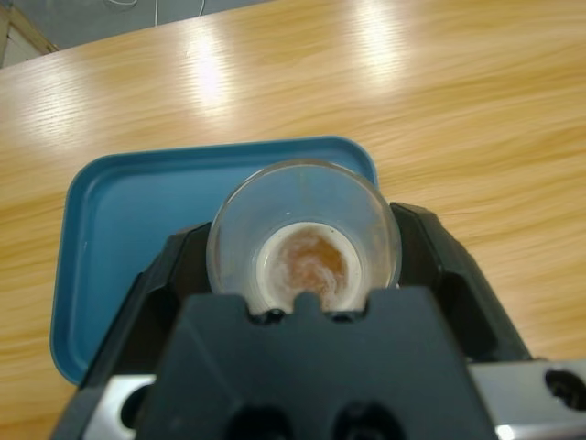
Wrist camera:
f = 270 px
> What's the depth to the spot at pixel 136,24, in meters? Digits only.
1.282
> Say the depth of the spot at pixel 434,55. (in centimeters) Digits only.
24.0
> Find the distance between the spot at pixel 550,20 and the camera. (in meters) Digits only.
0.241
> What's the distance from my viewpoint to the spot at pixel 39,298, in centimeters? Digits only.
21.6
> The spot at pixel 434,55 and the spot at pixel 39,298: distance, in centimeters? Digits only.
39.3
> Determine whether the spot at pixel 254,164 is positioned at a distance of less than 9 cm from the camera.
No
